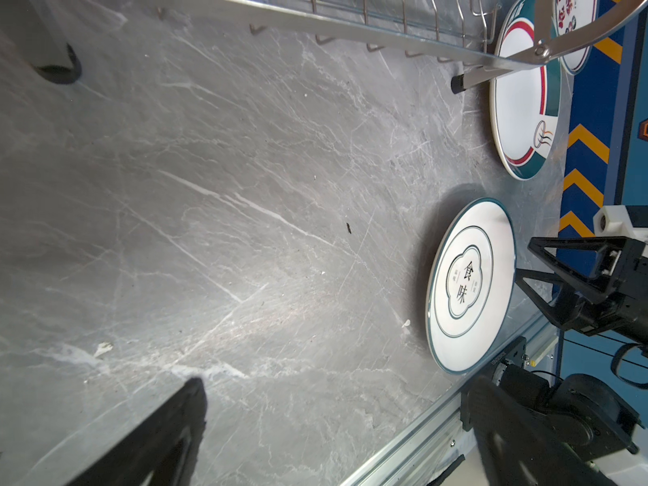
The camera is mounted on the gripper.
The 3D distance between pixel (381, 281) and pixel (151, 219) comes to 7.3 inches.
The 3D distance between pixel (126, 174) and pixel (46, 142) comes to 1.2 inches.
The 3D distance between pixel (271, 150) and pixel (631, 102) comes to 26.4 inches.
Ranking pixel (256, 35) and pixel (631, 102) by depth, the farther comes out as pixel (631, 102).
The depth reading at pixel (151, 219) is 6.0 inches.
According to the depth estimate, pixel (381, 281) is 10.1 inches from the camera.
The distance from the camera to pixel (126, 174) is 5.7 inches.
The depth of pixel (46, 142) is 5.0 inches.
